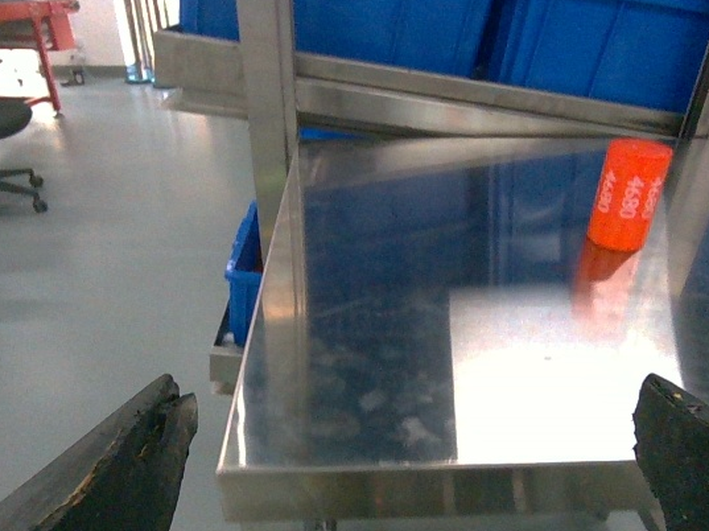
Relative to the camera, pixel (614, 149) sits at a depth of four hundred twenty-six millimetres.
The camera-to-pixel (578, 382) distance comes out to three hundred six millimetres.
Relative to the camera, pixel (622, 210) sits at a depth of four hundred thirty-three millimetres.
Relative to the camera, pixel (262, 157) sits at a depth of seven hundred forty millimetres.
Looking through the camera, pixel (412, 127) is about seven hundred fifty-eight millimetres away.
